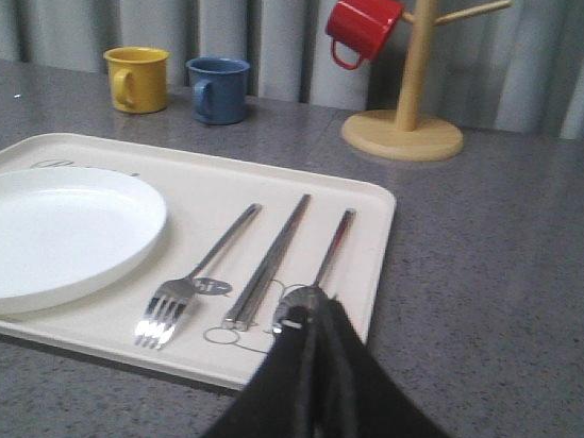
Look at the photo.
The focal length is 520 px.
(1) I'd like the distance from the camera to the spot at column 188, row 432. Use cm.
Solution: 26.5 cm.
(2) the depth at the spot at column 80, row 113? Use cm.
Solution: 65.7 cm.
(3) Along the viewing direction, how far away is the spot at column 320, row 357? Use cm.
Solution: 9.1 cm.
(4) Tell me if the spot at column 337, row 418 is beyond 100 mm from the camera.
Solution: No.
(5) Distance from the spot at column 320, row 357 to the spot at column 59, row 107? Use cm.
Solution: 67.0 cm.
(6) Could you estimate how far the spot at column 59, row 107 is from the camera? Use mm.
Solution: 668 mm.
